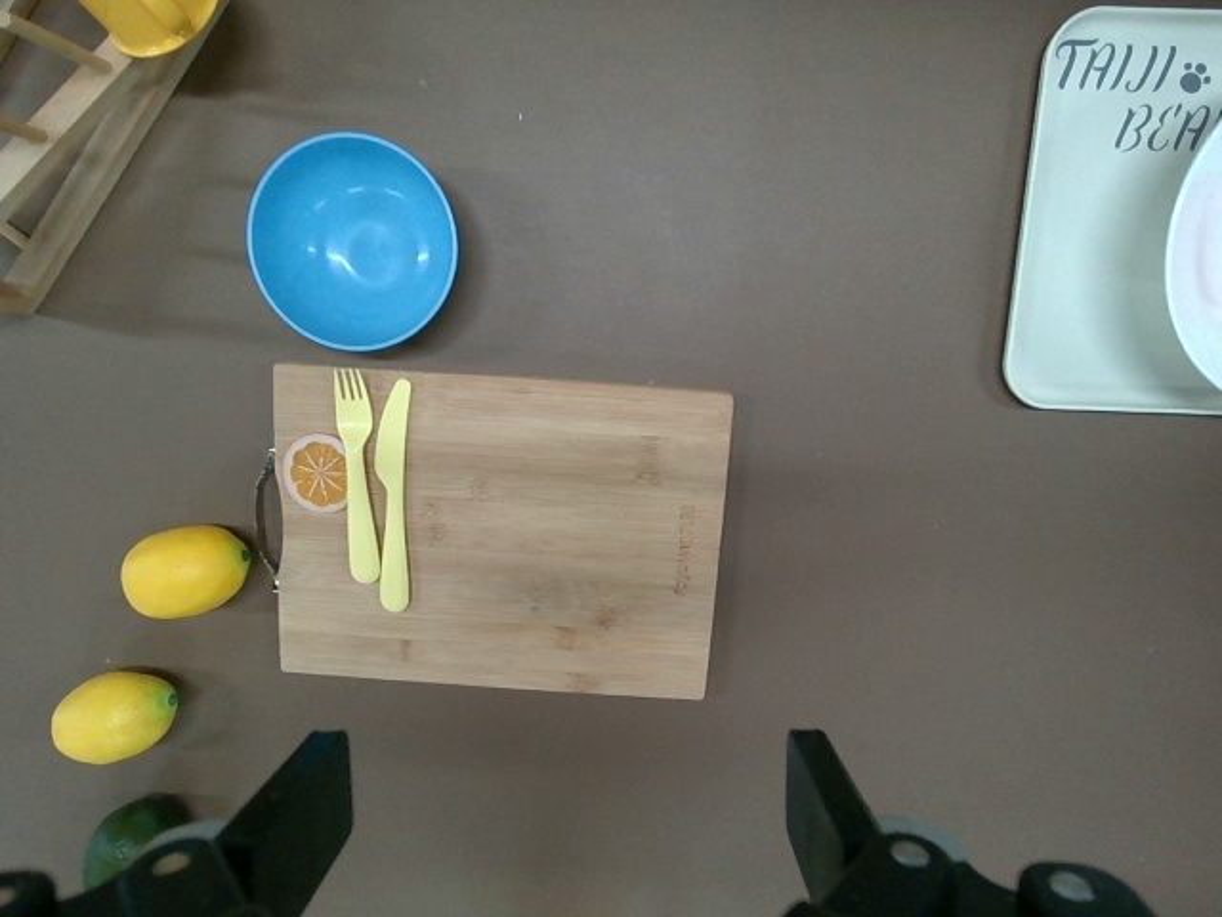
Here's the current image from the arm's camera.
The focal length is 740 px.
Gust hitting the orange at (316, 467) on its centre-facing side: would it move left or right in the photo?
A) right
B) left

B)

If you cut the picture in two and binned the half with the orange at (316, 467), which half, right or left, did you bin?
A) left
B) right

A)

